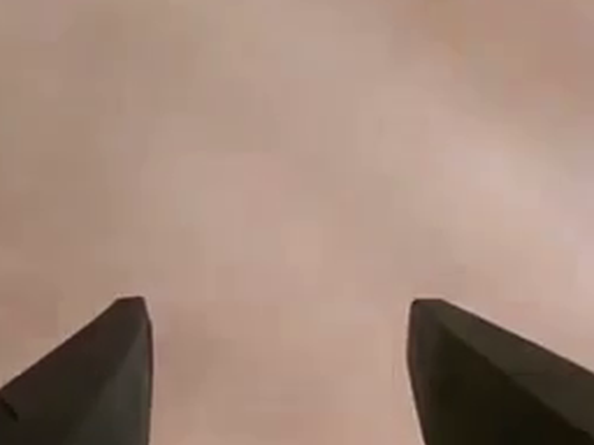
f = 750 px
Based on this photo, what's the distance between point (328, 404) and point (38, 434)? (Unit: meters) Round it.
0.11m
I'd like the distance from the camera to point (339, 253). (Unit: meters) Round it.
0.14m
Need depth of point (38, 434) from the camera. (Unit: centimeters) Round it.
6cm
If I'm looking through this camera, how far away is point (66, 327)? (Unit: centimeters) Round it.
14cm
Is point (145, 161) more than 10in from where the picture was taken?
nope
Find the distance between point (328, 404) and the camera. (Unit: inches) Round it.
6in
